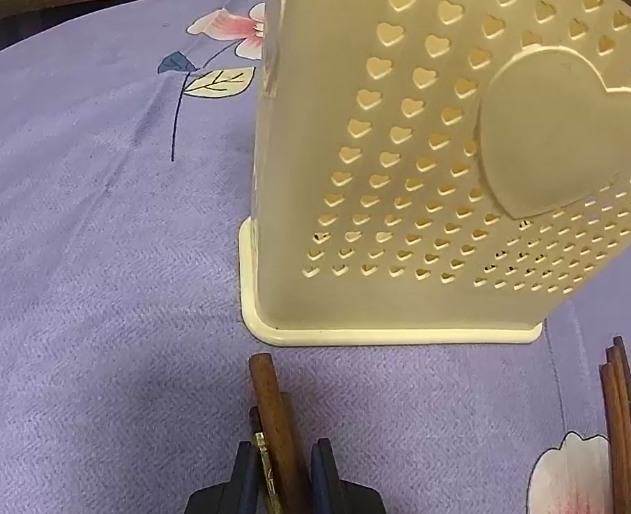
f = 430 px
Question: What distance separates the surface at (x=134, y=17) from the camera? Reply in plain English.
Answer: Estimated at 13.1 inches.

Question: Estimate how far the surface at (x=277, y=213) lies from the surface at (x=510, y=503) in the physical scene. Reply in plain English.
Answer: Estimated: 5.0 inches.

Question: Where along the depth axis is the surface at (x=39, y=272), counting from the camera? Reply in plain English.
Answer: Its depth is about 5.7 inches.

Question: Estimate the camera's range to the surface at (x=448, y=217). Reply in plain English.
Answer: Approximately 4.3 inches.

